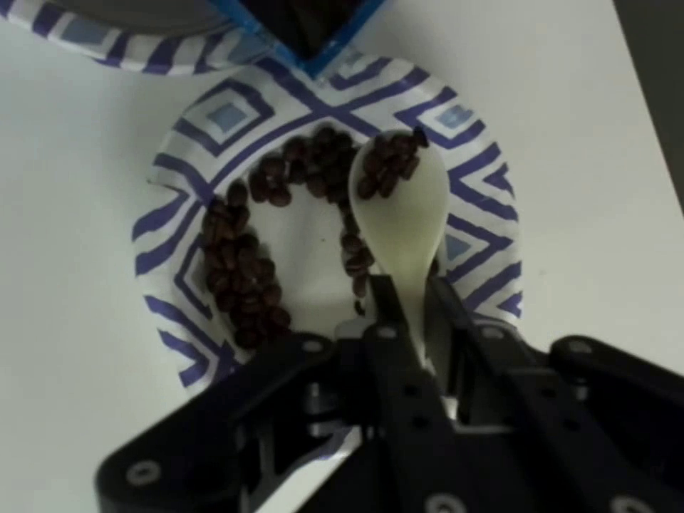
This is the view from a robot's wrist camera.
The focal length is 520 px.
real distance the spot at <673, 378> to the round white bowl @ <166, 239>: 0.131 meters
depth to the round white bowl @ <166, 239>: 0.152 meters
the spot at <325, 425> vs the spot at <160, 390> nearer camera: The spot at <325, 425>
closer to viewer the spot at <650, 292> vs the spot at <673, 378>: The spot at <673, 378>
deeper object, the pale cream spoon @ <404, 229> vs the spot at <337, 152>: The spot at <337, 152>
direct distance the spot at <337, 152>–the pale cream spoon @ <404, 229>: 0.051 meters
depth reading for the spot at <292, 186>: 0.207 meters
